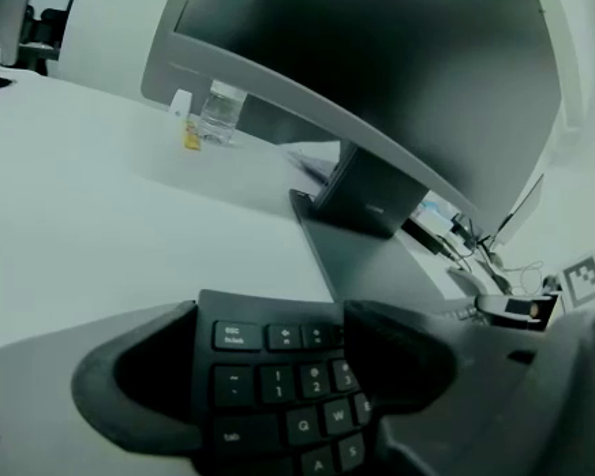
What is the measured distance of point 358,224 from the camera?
11.78 inches

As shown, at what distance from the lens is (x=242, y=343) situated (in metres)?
0.089

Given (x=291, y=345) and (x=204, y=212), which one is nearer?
(x=291, y=345)

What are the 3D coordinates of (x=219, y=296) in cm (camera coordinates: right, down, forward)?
(-3.9, 3.1, 10.0)

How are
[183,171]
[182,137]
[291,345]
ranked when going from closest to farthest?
[291,345], [183,171], [182,137]

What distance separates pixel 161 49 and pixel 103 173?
1.083 feet

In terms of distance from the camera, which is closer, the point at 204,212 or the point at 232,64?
the point at 232,64

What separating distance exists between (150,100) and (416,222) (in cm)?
66.3

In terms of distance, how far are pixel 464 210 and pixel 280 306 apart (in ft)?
0.866

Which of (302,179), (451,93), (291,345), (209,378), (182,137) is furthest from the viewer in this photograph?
(302,179)

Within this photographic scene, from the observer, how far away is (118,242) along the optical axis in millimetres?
116

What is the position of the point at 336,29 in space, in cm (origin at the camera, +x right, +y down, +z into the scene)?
(2.5, -11.3, 7.9)

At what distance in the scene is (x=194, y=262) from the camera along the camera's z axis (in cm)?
14.2

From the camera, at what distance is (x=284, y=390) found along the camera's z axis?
82 mm

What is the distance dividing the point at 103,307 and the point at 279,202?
22.0 cm

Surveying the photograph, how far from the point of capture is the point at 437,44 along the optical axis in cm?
9.5

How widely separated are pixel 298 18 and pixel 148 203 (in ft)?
0.595

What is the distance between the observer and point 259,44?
76 mm

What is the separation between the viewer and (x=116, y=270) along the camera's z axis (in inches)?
4.09

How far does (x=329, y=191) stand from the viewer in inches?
9.70

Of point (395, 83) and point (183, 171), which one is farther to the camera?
point (183, 171)

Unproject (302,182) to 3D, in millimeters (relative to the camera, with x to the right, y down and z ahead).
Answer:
(10, -103, 370)
